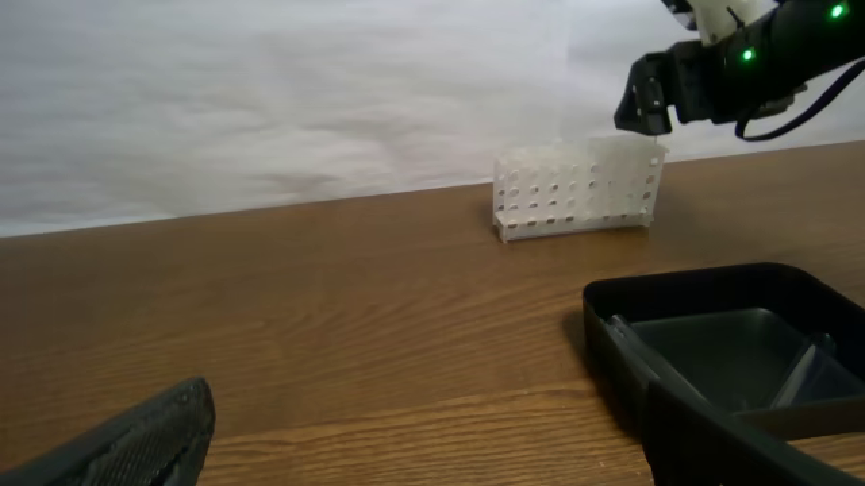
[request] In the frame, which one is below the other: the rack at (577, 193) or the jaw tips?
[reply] the jaw tips
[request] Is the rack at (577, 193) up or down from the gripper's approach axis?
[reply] down
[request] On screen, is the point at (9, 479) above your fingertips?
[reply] no
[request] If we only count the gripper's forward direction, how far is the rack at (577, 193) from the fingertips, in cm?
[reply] 38.7 centimeters
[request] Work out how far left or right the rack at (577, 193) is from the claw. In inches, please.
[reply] 6.2 inches to the right
